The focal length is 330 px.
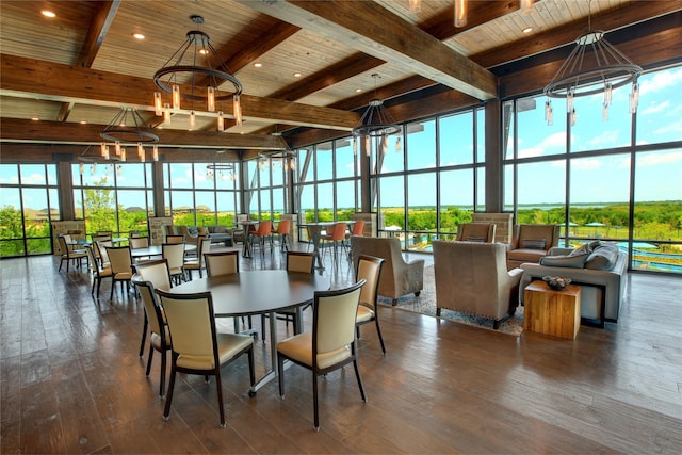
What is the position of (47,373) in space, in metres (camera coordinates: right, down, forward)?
(-2.56, 1.27, 2.91)

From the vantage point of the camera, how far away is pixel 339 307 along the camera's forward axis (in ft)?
7.10

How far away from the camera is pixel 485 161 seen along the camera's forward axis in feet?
24.0

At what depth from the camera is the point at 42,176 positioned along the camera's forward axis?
1080 centimetres

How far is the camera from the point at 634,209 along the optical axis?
5.95m

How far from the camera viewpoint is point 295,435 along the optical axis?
6.73ft

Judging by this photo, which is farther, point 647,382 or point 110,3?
point 110,3

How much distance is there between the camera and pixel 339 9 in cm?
357

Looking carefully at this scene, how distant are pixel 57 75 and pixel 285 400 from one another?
568cm

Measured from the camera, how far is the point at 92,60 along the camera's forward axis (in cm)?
479

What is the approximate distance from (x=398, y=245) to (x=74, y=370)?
3.53 metres

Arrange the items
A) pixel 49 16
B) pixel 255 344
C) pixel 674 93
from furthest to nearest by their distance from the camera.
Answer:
1. pixel 674 93
2. pixel 49 16
3. pixel 255 344

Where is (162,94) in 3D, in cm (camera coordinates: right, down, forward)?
(-317, -237, 594)

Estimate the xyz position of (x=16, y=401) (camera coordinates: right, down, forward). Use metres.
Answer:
(-2.42, 1.29, 2.49)

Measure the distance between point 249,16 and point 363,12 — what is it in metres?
1.53

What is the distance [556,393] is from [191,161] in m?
13.7

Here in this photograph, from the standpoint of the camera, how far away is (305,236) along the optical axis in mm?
12820

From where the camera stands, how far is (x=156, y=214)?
42.2 ft

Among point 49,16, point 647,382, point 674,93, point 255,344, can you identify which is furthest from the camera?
point 674,93

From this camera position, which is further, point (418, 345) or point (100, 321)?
point (100, 321)

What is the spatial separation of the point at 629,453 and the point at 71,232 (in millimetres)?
13183

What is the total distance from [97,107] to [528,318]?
9513mm

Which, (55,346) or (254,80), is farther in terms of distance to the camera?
(254,80)
